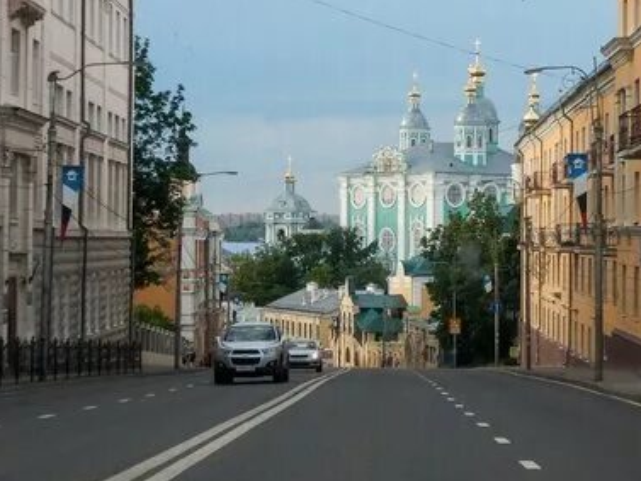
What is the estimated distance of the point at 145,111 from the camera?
79176 mm

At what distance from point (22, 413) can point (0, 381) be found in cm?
1377

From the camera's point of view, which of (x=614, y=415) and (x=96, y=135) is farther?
(x=96, y=135)

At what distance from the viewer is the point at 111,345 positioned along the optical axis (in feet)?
196

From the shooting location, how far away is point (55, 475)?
50.1 ft

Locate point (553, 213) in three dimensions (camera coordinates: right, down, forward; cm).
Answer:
(1091, -126, 7763)

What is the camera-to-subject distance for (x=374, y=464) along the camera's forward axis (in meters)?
16.3

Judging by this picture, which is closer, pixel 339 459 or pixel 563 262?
pixel 339 459

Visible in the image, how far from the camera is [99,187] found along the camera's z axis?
218 feet

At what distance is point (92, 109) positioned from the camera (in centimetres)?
6546

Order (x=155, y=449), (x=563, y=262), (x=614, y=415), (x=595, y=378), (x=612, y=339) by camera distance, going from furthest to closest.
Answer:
(x=563, y=262), (x=612, y=339), (x=595, y=378), (x=614, y=415), (x=155, y=449)

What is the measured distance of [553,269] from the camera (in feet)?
255

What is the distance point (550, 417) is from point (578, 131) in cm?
4481

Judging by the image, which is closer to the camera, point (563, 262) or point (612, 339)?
point (612, 339)

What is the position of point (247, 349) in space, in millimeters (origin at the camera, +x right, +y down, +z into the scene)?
(-1953, 2925, 45347)

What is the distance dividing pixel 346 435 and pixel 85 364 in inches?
1367

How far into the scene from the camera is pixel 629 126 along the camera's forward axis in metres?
50.5

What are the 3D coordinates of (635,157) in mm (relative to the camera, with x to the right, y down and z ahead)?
(9681, -2558, 50766)

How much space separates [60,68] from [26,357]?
14816 mm

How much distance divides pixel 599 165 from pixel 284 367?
1052 centimetres

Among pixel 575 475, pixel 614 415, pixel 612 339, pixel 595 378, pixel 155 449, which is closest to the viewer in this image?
pixel 575 475

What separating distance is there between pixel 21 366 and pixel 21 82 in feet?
33.9

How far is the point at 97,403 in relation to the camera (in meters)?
32.0
